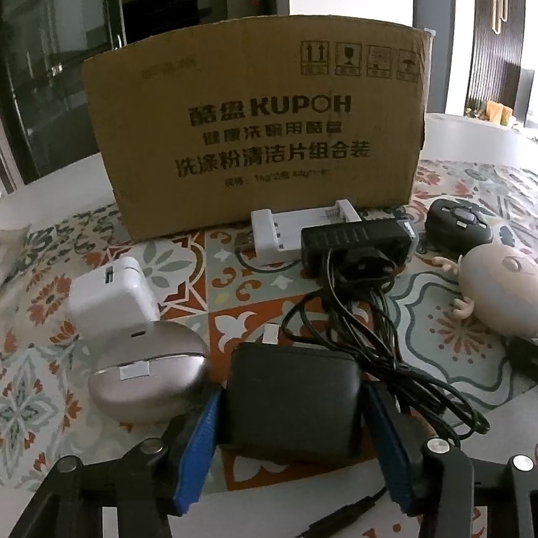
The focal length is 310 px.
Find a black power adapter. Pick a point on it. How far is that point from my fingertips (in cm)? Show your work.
Where the fingertips would meet: pixel (293, 390), depth ≈ 13.1 cm
Black power adapter: pixel (290, 409), depth ≈ 10.4 cm
Ahead = object depth - fingertip depth = 10.4 - 13.1 = -2.7 cm
Right of the fingertips ≈ -0.1 cm
Down from the fingertips ≈ 0.0 cm
Distance = √(ahead² + right² + down²) = √((-2.7)² + (-0.1)² + 0.0²) = 2.7 cm
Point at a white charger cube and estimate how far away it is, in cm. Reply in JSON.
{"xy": [112, 299], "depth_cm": 12.7}
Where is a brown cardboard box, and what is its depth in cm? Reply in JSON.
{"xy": [216, 123], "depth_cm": 15.7}
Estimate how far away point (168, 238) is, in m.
0.222
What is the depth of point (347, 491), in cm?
10.7
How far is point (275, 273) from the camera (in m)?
0.190
